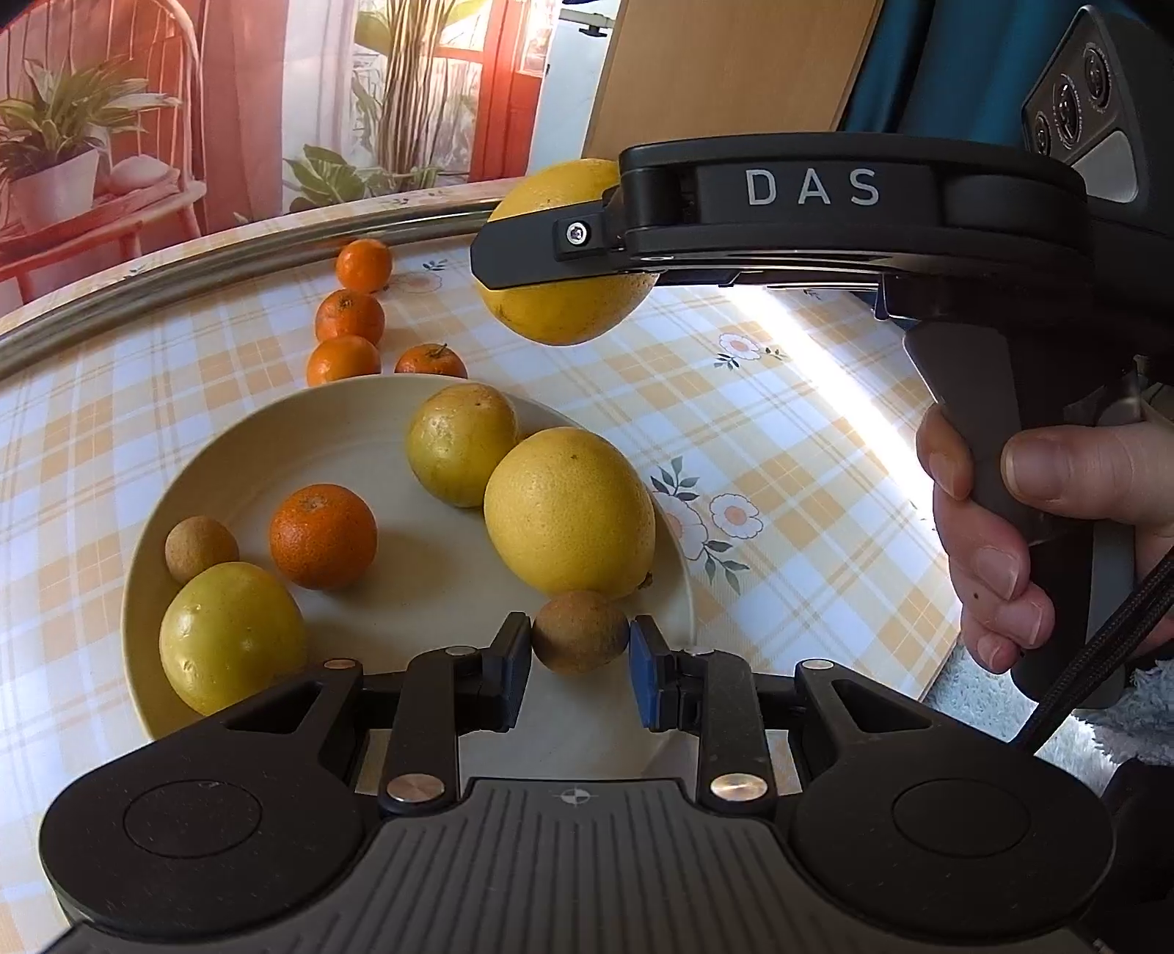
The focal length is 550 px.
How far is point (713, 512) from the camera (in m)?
0.241
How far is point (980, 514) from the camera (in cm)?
11.3
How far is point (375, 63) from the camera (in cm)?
52.2
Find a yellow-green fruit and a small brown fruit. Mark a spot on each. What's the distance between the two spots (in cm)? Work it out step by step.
Yellow-green fruit: at (569, 508), depth ≈ 15.7 cm
Small brown fruit: at (580, 630), depth ≈ 13.4 cm
Difference in the image plane ≈ 3.0 cm
Depth difference = 15.7 - 13.4 = 2.3 cm
Total distance = √(difference in the image plane² + depth difference²) = √(3.0² + 2.3²) = 3.8 cm
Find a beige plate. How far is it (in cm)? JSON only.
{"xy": [438, 584], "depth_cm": 18.5}
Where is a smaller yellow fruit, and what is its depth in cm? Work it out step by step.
Position in the image: (462, 432)
Edges: (429, 492), (489, 386)
Size in pixels = √((489 - 429)² + (492 - 386)²) = 122 px
True size ≈ 4.4 cm
Depth = focal length · true size / size in pixels = 550 · 4.4 / 122 = 19.8 cm
